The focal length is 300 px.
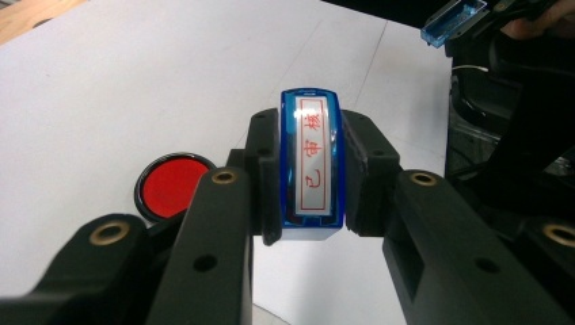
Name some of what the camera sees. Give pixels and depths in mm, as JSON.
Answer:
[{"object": "cap", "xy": [453, 20], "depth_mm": 266}, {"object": "stamp", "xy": [311, 165], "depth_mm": 101}]

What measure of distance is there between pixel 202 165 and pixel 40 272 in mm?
132

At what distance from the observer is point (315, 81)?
0.35 meters

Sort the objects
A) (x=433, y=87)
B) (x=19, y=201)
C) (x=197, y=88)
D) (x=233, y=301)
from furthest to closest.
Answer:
(x=433, y=87) > (x=197, y=88) > (x=19, y=201) > (x=233, y=301)

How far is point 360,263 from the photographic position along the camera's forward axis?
0.759 ft

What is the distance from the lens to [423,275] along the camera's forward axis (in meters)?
0.06

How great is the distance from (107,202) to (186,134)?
3.56 inches

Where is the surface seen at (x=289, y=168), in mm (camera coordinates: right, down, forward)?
(1, 2, 101)

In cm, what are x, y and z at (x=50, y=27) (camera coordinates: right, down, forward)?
(-28.9, -16.5, 35.7)

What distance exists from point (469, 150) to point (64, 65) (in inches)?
54.05

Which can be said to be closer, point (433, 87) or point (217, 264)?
point (217, 264)

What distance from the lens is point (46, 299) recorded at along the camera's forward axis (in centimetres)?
4.1

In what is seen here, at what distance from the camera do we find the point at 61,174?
0.24 metres

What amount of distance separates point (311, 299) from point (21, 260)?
20.5 cm

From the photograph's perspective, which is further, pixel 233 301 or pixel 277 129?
pixel 277 129

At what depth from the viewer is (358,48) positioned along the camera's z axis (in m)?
0.41

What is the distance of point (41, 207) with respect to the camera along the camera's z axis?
22.7 cm

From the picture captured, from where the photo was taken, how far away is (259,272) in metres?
0.22
